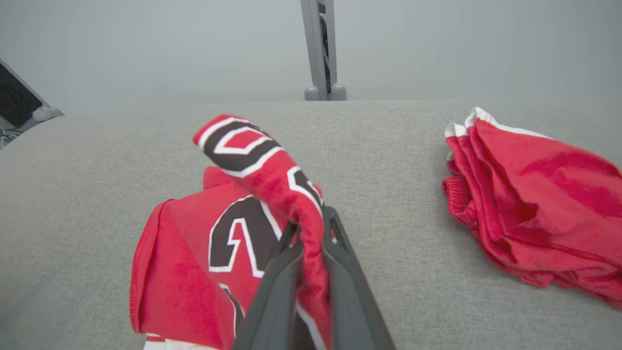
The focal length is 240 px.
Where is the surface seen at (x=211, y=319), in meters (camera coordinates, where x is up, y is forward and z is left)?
(-0.093, 0.153, 0.063)

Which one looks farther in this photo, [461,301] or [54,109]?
[54,109]

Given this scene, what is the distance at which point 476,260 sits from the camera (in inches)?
7.62

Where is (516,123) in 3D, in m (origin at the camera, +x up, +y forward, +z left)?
(0.065, 0.299, -0.263)

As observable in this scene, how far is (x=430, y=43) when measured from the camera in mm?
511

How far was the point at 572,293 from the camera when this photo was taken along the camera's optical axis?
0.168 m

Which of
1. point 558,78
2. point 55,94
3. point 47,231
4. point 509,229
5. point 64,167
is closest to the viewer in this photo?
point 509,229

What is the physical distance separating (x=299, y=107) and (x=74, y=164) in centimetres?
35.5

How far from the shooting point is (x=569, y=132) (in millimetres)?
277

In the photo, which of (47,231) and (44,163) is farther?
(44,163)

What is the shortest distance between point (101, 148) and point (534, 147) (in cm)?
55.7

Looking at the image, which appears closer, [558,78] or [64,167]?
[64,167]

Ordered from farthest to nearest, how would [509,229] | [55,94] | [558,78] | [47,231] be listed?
[55,94] → [558,78] → [47,231] → [509,229]

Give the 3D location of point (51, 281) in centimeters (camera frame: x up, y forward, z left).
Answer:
(-10.8, 22.9, 26.2)

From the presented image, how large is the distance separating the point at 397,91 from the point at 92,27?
778 mm

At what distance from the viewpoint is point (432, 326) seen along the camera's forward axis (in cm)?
17.0

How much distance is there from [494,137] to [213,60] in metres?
0.621

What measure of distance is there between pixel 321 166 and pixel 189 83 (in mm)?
575

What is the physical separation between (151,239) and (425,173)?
0.263m

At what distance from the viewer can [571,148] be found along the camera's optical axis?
0.685 feet

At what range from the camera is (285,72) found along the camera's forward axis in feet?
2.007

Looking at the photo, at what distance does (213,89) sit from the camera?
669mm

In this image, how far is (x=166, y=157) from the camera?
32.6 cm
